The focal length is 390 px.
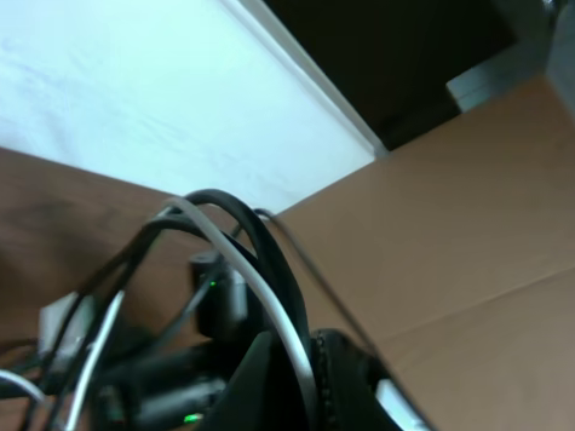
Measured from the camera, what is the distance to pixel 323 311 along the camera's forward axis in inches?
40.15

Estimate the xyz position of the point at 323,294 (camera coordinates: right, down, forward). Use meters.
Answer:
(0.095, 0.207, 1.026)

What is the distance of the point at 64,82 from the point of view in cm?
47.9

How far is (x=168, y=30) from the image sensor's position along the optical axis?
466 millimetres

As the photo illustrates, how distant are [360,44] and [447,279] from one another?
54.8cm

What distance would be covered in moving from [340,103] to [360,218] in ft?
1.110

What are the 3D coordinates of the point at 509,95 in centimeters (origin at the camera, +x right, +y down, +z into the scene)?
(50.7, -27.6, 87.8)

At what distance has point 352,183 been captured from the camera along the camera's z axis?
1.032 meters

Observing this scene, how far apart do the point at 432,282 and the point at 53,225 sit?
0.760 metres

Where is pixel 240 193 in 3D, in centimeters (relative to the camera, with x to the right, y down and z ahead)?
(-11.0, -5.3, 93.0)

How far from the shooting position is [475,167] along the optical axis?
2.923ft

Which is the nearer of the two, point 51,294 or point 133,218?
point 51,294

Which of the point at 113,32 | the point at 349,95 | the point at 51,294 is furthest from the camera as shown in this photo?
the point at 349,95

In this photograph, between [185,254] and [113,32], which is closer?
[113,32]

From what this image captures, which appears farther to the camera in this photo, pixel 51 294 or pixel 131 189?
pixel 131 189

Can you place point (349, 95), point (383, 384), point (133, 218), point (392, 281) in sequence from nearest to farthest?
point (383, 384)
point (133, 218)
point (349, 95)
point (392, 281)

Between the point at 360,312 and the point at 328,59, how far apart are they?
0.593 metres

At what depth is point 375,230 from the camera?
0.984 m

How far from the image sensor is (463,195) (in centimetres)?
89.6

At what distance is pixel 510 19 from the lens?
89.7 centimetres

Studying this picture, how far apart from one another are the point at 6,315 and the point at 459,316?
822 mm

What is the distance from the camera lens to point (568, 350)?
29.88 inches

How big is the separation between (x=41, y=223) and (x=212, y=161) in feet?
1.035
